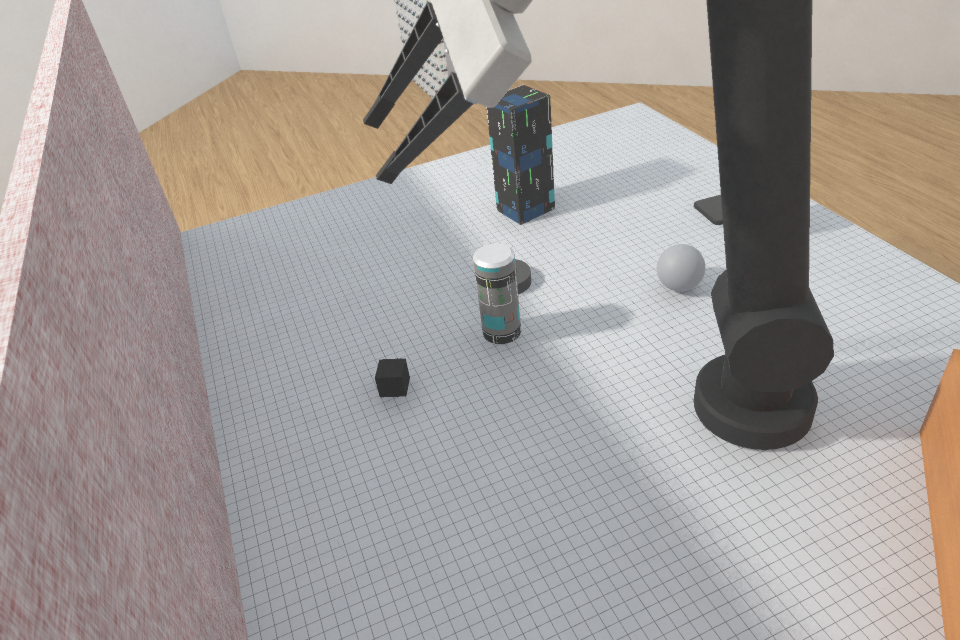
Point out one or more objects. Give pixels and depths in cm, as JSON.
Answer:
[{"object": "box", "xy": [522, 154], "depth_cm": 112.4}, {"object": "cube", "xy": [392, 377], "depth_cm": 88.3}]

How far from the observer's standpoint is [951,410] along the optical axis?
68.1cm

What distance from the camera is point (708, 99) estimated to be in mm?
3371

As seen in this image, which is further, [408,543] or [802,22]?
[408,543]

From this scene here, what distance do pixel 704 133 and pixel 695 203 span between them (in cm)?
211.1

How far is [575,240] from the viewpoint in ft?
3.750

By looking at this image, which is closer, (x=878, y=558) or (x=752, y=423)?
(x=878, y=558)

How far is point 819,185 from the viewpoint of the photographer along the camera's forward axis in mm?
2665

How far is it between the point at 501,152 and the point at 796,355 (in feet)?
1.988

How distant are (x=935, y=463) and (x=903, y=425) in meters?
0.087

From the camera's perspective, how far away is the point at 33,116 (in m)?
0.605

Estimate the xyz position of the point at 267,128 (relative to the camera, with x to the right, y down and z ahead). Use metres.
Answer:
(-1.092, -0.984, 3.651)

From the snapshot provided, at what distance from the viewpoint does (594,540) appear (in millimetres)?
714

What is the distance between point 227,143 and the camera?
355.3 centimetres

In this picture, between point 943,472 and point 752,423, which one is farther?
point 752,423

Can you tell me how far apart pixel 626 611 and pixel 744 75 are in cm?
47.5

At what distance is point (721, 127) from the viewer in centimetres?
60.5

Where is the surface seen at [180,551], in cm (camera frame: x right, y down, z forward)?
(-22.6, 17.5, 53.6)
